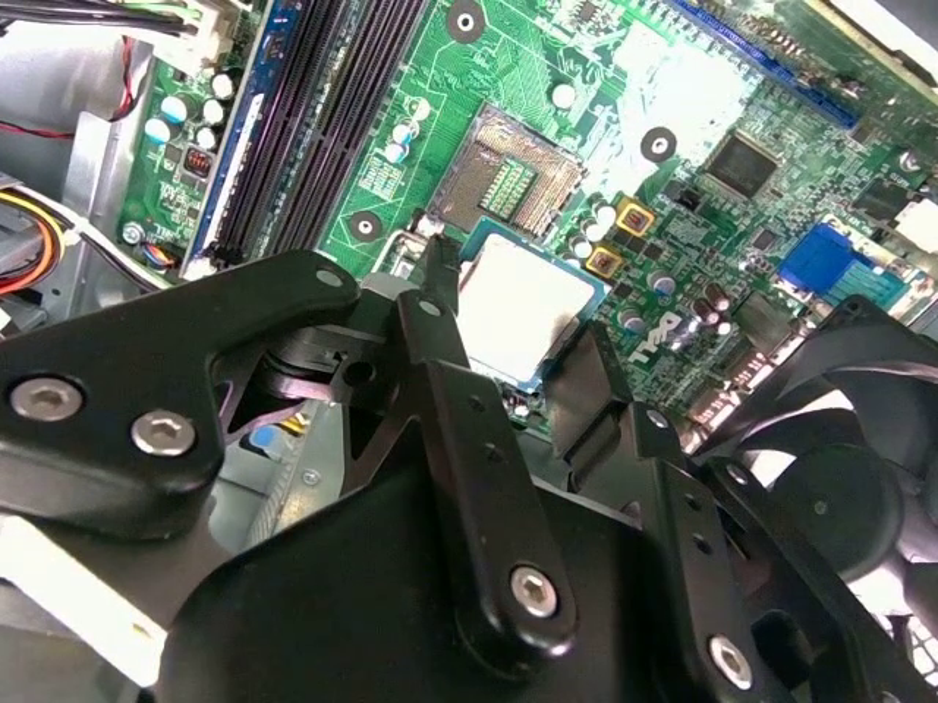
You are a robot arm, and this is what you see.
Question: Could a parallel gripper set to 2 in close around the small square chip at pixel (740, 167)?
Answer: Yes

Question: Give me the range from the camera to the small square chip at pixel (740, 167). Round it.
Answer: ~20 cm

